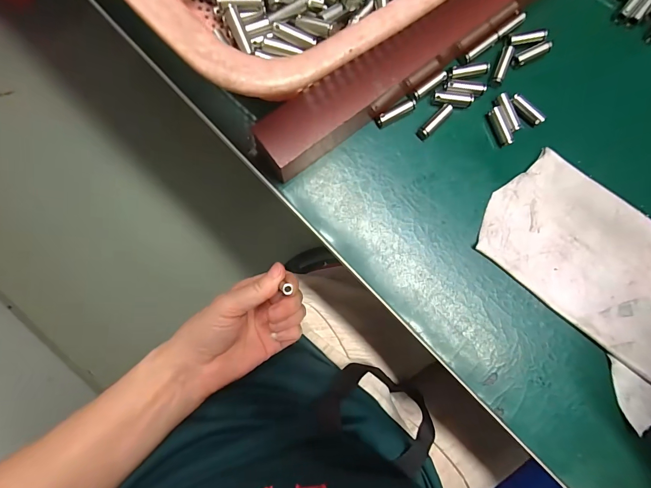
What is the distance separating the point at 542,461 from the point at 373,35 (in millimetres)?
256

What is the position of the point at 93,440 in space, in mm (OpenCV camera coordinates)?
(-149, 126, 220)

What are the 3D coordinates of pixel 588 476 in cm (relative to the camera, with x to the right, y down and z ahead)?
(16.3, 14.4, 21.2)

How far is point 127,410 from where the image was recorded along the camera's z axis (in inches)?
9.10

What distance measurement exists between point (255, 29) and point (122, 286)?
96.0cm

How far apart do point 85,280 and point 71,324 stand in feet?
0.382

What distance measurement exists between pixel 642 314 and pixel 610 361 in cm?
3.7

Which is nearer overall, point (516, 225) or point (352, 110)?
point (352, 110)

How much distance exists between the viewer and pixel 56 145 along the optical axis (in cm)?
85.0

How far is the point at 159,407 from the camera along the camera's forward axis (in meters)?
0.240

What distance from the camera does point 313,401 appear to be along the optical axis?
0.969 ft

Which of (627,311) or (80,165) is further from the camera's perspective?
(80,165)

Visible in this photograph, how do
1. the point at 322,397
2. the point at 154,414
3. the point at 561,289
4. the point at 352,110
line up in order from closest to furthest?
1. the point at 352,110
2. the point at 561,289
3. the point at 154,414
4. the point at 322,397

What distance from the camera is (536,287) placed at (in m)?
0.213

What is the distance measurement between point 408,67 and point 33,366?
45.58 inches

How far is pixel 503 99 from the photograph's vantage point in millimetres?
212

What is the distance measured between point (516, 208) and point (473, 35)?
111 millimetres

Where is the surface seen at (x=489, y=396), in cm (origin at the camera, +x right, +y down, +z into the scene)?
(10.2, 9.5, 21.2)

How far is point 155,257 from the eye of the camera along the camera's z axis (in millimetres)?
1001

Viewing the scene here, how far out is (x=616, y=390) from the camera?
21.6 centimetres

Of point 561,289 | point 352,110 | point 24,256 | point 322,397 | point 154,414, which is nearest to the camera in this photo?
point 352,110

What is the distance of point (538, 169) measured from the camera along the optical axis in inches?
8.53

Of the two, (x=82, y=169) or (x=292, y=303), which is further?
(x=82, y=169)
